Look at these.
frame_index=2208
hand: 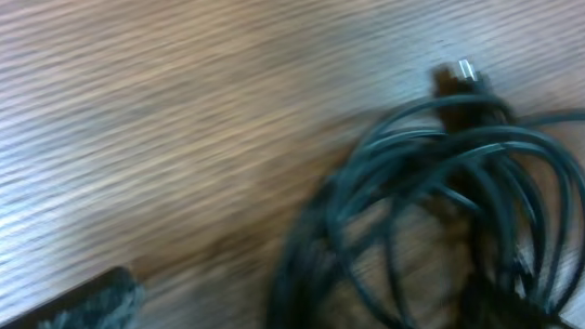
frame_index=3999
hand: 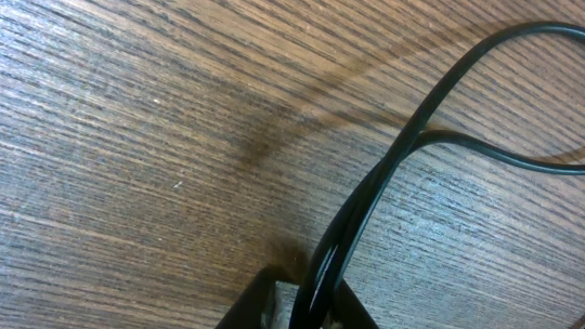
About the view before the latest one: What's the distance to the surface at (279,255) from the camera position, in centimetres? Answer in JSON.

{"value_cm": 11.2}

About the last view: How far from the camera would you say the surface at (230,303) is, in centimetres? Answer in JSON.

{"value_cm": 9.6}

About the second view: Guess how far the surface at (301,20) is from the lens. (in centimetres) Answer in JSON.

{"value_cm": 8.7}

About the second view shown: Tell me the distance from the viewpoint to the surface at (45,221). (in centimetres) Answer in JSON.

{"value_cm": 8.1}

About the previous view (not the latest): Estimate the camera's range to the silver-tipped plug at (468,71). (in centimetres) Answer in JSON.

{"value_cm": 12.8}

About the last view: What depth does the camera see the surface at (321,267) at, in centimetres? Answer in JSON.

{"value_cm": 8.0}

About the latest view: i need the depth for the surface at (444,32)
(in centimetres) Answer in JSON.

{"value_cm": 9.7}

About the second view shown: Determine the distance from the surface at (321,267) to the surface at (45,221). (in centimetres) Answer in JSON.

{"value_cm": 6.4}

